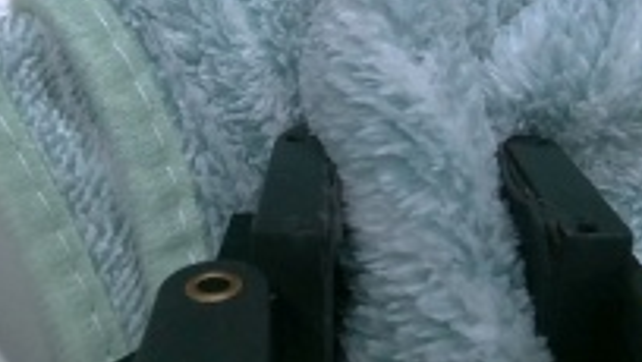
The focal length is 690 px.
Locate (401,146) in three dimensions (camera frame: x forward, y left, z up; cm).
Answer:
(8.6, -1.0, 0.4)

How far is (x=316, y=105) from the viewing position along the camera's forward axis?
0.091 meters

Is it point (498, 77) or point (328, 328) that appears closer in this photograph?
point (328, 328)

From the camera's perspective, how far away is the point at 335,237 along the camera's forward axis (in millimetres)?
80

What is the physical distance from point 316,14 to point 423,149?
0.086 feet

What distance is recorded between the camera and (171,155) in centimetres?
9.5

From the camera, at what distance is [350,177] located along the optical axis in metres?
0.087

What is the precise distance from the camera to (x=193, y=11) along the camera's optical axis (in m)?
0.105

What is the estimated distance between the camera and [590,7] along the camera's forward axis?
0.327ft

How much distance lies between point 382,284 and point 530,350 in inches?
0.71

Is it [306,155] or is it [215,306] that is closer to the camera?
[215,306]

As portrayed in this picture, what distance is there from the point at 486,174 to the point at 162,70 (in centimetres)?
4.8

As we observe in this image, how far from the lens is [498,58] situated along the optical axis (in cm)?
9.8

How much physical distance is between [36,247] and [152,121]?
0.023 meters

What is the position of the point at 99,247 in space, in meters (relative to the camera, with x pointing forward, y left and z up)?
(0.096, 0.030, -0.009)

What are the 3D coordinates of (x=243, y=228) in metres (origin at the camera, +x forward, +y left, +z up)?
(0.084, 0.009, -0.006)

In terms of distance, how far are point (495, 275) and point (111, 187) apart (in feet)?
0.175

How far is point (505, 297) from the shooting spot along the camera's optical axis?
3.10 inches

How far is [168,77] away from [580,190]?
5.8cm

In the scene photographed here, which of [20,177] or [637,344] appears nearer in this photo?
[637,344]

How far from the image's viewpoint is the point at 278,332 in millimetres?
73
